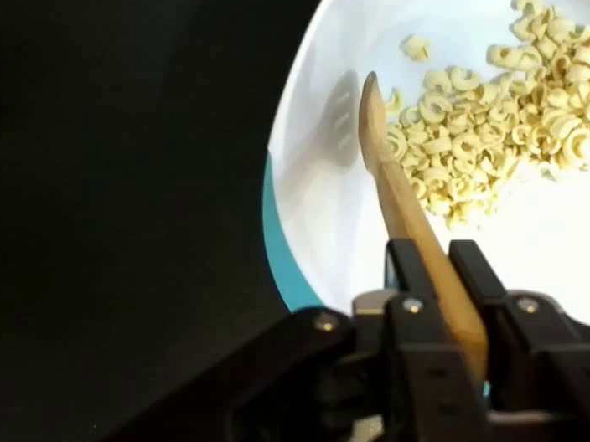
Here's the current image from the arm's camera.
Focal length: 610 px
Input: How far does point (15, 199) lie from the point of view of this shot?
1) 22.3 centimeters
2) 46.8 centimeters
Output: 2
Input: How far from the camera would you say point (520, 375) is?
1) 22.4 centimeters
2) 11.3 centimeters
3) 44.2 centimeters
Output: 2
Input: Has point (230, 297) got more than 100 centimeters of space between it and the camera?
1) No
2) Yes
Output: 1
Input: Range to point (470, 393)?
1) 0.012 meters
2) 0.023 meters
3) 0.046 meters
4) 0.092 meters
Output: 4
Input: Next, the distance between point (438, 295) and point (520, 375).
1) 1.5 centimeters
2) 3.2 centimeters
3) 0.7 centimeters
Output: 2
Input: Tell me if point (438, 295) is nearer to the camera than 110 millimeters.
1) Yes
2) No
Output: 2
